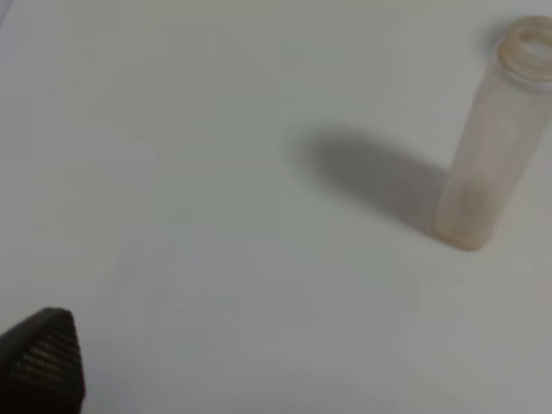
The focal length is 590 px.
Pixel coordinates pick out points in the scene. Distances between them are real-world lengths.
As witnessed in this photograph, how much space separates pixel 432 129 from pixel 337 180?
0.287ft

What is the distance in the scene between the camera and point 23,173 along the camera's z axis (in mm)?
421

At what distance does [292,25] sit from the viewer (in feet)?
1.704

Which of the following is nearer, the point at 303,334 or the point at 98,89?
the point at 303,334

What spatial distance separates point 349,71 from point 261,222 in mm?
166

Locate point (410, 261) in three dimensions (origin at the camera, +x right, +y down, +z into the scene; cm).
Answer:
(8.3, 3.4, 37.0)

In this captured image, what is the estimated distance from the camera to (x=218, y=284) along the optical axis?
1.184 feet

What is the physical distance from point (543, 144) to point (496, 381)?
19.1 centimetres

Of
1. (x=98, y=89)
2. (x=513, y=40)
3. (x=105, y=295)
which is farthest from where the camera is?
(x=98, y=89)

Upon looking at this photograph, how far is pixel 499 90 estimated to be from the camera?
28.2cm

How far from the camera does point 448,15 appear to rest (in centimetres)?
52.5

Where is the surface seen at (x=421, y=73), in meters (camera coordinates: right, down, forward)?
(0.116, -0.107, 0.478)

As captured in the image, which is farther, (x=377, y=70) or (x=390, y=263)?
(x=377, y=70)

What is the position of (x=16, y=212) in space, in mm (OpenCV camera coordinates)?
(-172, 4, 399)

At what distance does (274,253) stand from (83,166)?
0.154 meters

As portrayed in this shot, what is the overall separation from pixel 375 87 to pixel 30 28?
11.88 inches

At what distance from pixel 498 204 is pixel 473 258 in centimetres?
4.2

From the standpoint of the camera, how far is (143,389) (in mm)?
322

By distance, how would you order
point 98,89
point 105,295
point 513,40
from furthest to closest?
point 98,89 → point 105,295 → point 513,40

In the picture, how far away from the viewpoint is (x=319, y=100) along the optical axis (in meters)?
0.461

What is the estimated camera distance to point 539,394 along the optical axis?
1.038ft

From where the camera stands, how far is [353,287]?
35.8 cm

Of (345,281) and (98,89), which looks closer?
(345,281)
